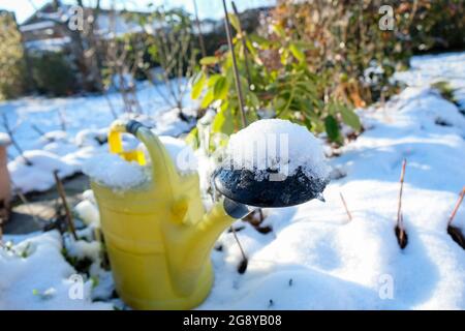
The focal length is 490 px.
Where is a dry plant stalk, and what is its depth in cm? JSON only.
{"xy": [399, 211], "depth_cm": 95.5}
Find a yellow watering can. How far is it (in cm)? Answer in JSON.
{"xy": [157, 231], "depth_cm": 89.3}
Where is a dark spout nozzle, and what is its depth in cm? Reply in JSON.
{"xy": [236, 209], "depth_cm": 72.8}
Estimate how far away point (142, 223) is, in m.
0.887
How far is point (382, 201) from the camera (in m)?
1.080
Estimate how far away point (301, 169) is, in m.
0.596
